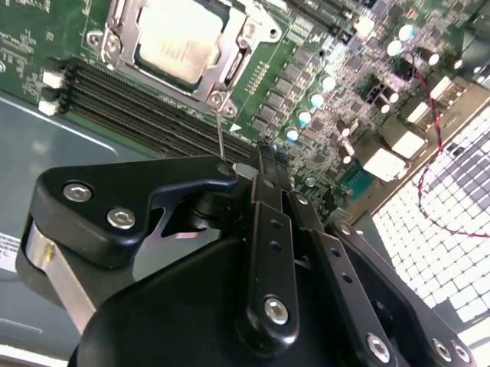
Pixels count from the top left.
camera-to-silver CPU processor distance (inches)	7
